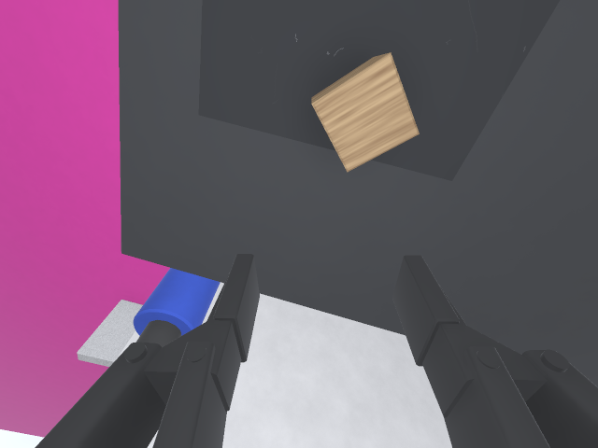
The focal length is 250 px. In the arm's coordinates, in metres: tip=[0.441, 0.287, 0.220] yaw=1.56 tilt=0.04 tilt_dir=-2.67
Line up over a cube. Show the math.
Cube: at (366, 112)
Where the gripper would land: (318, 156)
Error right in the image: about 0.031 m
Error up in the image: about 0.046 m
Image right, in the arm's axes = (cos(yaw), sin(yaw)) = (cos(1.56), sin(1.56)) = (0.011, 1.000)
Image up, in the arm's axes = (-sin(yaw), cos(yaw)) = (-1.000, 0.011)
Move = error right * image right + error up * image up = 0.031 * (0.011, 1.000) + 0.046 * (-1.000, 0.011) = (-0.046, 0.032) m
Target = tip + move = (0.441, 0.287) + (-0.046, 0.032) = (0.395, 0.319) m
Distance to move = sqrt((-0.046)^2 + 0.032^2) = 0.056 m
Already lined up (within 0.02 m)? 0.056 >= 0.02, so no
